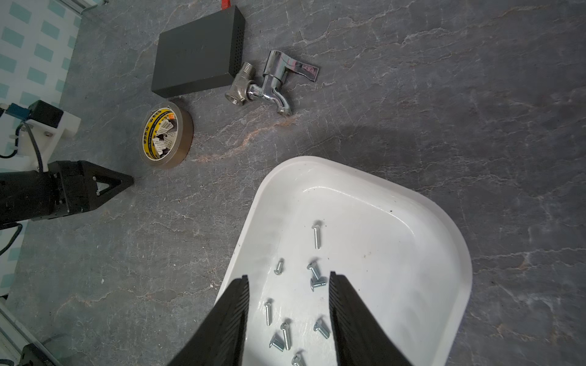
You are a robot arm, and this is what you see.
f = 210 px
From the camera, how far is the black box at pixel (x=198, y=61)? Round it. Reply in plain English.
The distance from the camera to the black box at pixel (x=198, y=61) is 31 cm.

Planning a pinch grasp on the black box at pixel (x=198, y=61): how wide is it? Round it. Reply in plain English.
The physical width of the black box at pixel (x=198, y=61) comes out to 11 cm.

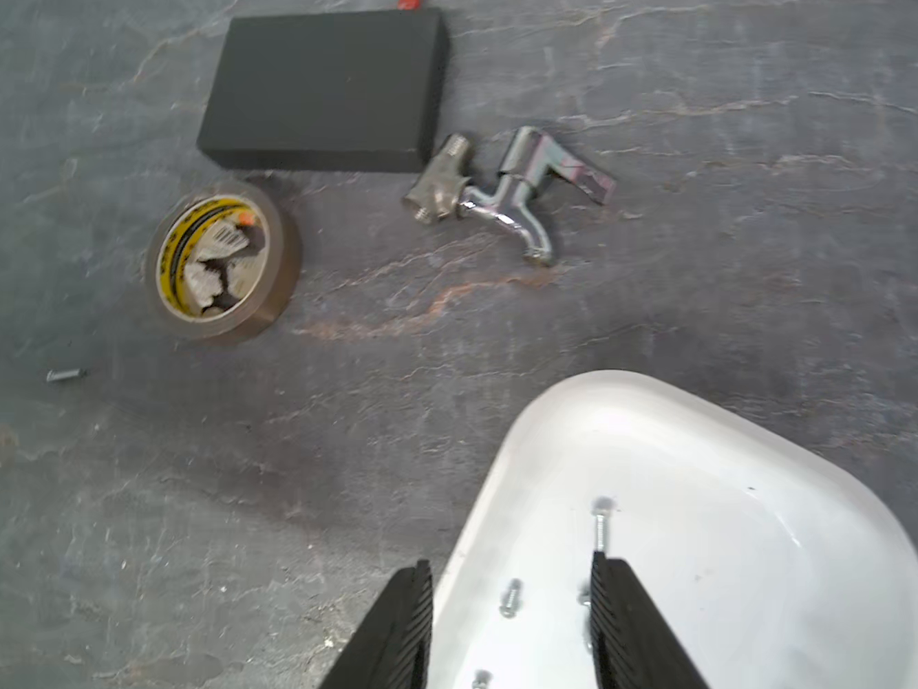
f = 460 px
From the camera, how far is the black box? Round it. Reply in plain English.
The distance from the camera to the black box is 31 cm.

